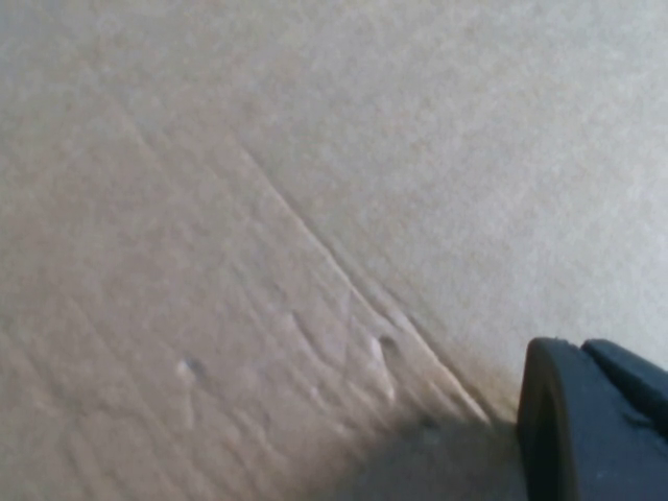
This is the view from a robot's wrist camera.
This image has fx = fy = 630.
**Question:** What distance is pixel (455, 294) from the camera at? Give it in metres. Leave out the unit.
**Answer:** 0.147

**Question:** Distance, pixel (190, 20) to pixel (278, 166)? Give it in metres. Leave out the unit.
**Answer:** 0.054

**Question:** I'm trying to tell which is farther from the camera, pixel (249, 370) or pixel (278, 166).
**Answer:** pixel (278, 166)

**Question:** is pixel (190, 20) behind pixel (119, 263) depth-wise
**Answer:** Yes

